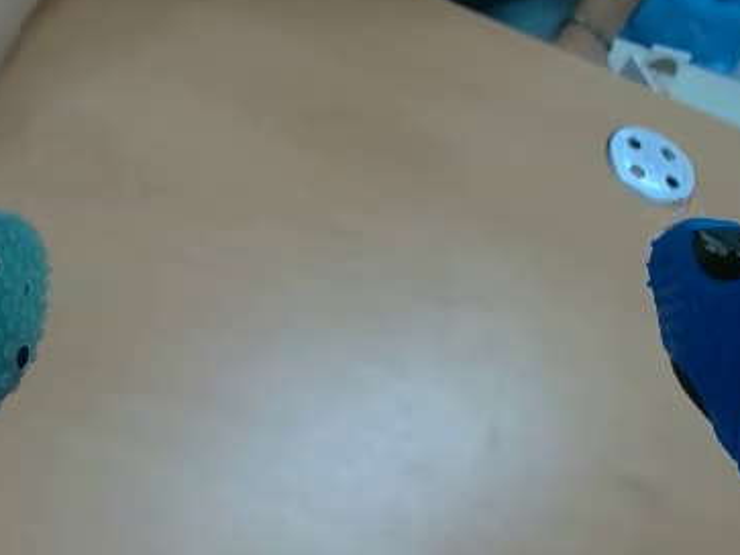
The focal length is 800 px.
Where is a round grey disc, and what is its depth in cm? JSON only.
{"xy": [649, 164], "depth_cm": 60.8}
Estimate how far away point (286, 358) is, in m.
0.42
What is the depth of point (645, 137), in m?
0.63
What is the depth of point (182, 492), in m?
0.36
